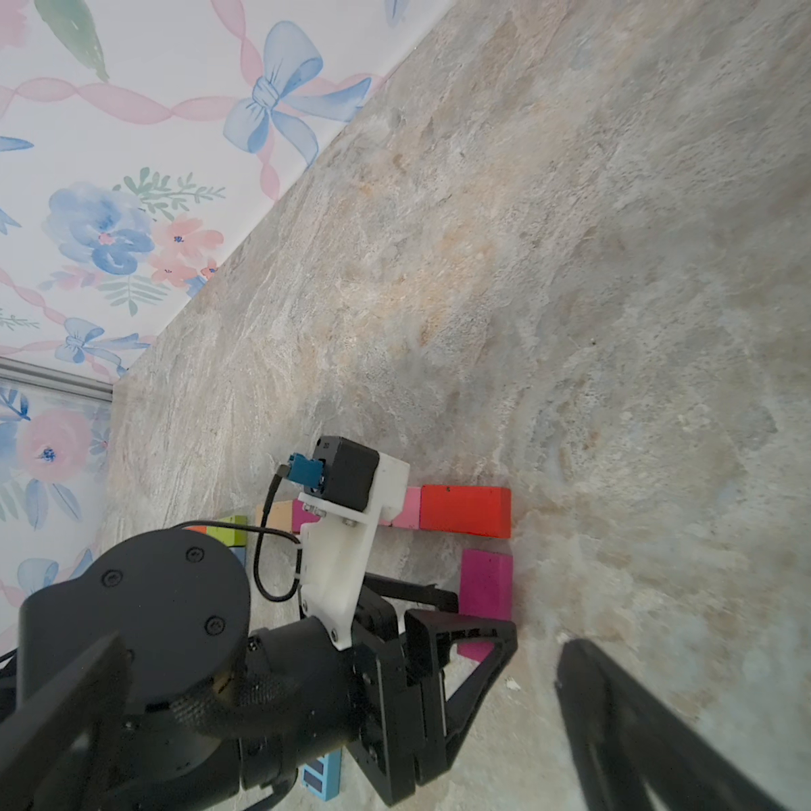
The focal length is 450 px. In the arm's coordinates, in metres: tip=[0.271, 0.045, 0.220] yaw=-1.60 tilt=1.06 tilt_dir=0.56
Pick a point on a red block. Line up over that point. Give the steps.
Red block: at (472, 511)
Spot straight below the gripper: (639, 617)
Error right in the image: about -0.084 m
Error up in the image: about 0.058 m
Image right, in the arm's axes = (cos(yaw), sin(yaw)) = (cos(-1.60), sin(-1.60)) = (-0.029, -1.000)
Image up, in the arm's axes = (-sin(yaw), cos(yaw)) = (1.000, -0.029)
Move = error right * image right + error up * image up = -0.084 * (-0.029, -1.000) + 0.058 * (1.000, -0.029) = (0.060, 0.082) m
New position = tip + move = (0.271, 0.045) + (0.060, 0.082) = (0.331, 0.127) m
Length of the move = sqrt(0.060^2 + 0.082^2) = 0.102 m
Lined up already (within 0.02 m)? 0.102 >= 0.02, so no
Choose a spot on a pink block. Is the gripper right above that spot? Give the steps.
Pink block: at (485, 570)
Spot straight below the gripper: (639, 617)
Error right in the image: about -0.079 m
Error up in the image: about 0.023 m
Image right, in the arm's axes = (cos(yaw), sin(yaw)) = (cos(-1.60), sin(-1.60)) = (-0.029, -1.000)
Image up, in the arm's axes = (-sin(yaw), cos(yaw)) = (1.000, -0.029)
Move = error right * image right + error up * image up = -0.079 * (-0.029, -1.000) + 0.023 * (1.000, -0.029) = (0.025, 0.078) m
New position = tip + move = (0.271, 0.045) + (0.025, 0.078) = (0.296, 0.123) m
Length of the move = sqrt(0.025^2 + 0.078^2) = 0.082 m
Lined up (within 0.02 m)? 0.082 >= 0.02, so no
